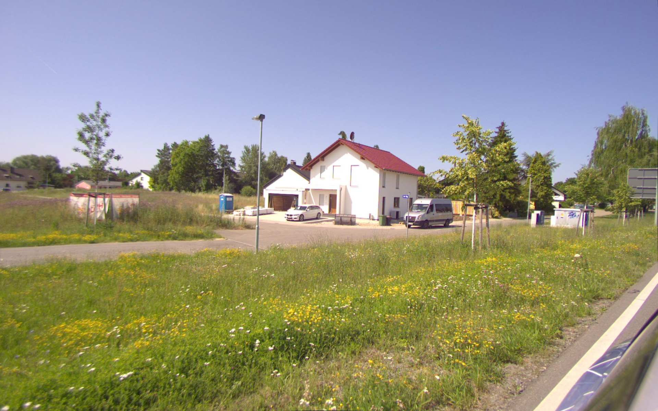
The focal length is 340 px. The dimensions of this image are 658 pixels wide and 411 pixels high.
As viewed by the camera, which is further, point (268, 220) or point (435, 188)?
point (435, 188)

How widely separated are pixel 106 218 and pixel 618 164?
64.2m

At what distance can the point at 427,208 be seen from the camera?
29.5 meters

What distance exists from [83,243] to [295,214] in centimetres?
1976

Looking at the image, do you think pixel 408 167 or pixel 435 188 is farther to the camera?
pixel 435 188

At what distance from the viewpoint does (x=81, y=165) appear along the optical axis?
15.6 metres

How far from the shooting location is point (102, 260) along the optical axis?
979cm

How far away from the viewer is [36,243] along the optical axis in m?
12.4

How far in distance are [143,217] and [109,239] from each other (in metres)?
5.97

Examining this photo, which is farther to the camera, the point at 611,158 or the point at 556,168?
the point at 556,168

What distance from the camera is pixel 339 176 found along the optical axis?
37326mm

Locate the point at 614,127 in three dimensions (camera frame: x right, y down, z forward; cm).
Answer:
(4313, -1062, 5052)

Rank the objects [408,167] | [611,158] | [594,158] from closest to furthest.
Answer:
[408,167] → [611,158] → [594,158]

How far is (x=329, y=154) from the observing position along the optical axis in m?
38.0

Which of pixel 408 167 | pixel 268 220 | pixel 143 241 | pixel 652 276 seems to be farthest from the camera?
pixel 408 167

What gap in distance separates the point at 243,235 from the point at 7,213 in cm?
1075

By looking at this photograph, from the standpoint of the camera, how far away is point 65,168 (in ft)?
49.1

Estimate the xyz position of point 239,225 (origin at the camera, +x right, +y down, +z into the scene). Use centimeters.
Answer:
(-584, 160, 2339)

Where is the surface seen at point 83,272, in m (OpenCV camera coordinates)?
(-5.48, 1.56, 7.72)

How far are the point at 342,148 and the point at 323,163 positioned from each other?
301cm

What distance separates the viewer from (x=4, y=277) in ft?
25.5

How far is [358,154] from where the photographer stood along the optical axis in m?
35.8

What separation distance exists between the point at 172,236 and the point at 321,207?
2052cm
